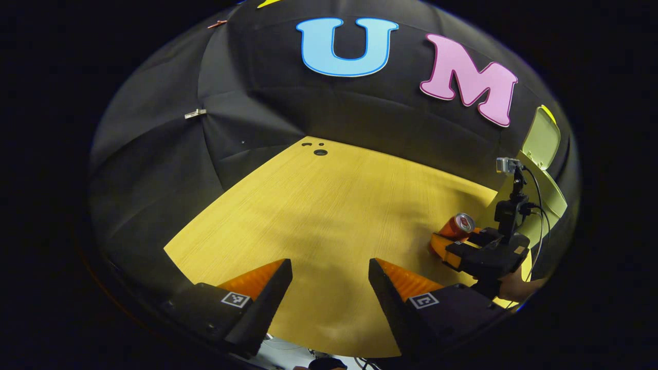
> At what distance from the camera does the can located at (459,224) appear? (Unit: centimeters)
23.6 centimeters
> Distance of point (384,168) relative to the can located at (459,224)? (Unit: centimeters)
37.4 centimeters
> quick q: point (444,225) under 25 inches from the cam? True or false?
true
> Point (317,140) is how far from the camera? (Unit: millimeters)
721 millimeters
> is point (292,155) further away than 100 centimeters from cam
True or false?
false
